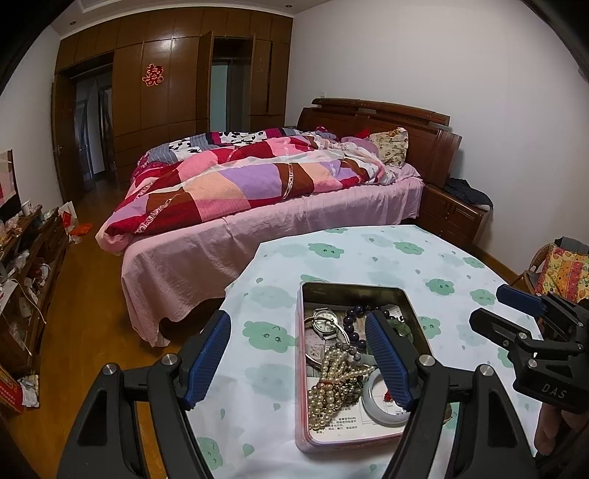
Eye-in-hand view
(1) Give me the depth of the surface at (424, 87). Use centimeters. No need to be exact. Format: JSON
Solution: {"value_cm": 140}
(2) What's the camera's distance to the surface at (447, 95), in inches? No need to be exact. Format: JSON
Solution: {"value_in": 50}
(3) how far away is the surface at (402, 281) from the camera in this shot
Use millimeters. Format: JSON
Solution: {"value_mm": 373}
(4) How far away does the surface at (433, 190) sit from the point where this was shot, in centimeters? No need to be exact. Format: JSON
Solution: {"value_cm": 145}
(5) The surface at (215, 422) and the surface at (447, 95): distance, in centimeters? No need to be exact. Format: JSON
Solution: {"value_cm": 234}
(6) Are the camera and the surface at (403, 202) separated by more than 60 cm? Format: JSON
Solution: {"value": true}
